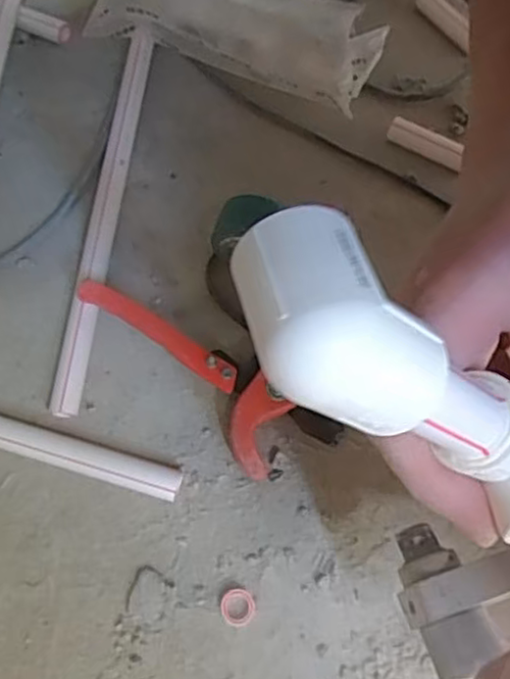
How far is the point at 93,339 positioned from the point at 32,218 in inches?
4.80

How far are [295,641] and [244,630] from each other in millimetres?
32

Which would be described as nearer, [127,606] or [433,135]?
[127,606]

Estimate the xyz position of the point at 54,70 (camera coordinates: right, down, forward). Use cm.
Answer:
(-18.4, -24.7, 60.9)

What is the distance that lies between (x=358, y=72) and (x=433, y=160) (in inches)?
3.80

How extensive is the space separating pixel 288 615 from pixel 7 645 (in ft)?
0.560

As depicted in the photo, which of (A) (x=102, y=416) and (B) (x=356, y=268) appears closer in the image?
(B) (x=356, y=268)

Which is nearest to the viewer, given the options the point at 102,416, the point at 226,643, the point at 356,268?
the point at 356,268

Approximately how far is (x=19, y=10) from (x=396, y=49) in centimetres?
34.7

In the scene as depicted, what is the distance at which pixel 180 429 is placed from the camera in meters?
0.471

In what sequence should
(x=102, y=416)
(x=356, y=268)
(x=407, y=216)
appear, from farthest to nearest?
(x=407, y=216) > (x=102, y=416) > (x=356, y=268)

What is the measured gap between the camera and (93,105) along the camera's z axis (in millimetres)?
589

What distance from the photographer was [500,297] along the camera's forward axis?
0.652ft

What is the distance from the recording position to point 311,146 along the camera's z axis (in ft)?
1.866

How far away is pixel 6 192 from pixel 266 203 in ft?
0.739

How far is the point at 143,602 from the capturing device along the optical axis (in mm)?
418

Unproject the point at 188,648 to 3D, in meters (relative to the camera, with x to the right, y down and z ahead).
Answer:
(-0.040, 0.186, 0.414)

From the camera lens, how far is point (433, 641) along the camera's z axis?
32.7 cm

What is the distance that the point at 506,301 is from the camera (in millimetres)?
200

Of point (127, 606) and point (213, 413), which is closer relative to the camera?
point (127, 606)

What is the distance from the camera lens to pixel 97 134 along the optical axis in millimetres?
569

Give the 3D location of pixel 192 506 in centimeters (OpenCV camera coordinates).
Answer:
(-4.1, 10.9, 44.9)

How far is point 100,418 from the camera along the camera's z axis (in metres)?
0.469
